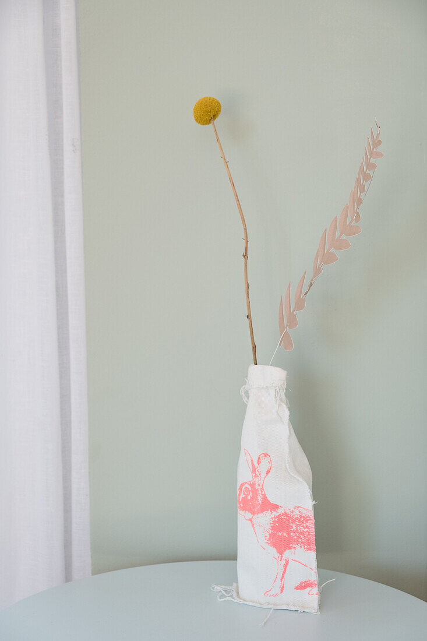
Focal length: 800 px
### How far from the dried flower stem located at (244, 239) is the dried pink fern frond located at (331, 239)? [centimeters]
Around 10.3 centimeters, point to point.

### Along whichever side is longest, how long is the bottle wrapped in fabric located at (274, 503)? [centimeters]
It measures roughly 23.6 centimeters.

### Measured side to side, is the bottle wrapped in fabric located at (274, 503) larger than 15 centimeters?
No.

### From this vantage point, how far off is the dried pink fern frond located at (331, 239)? [centimeters]
Close to 79.5 centimeters.

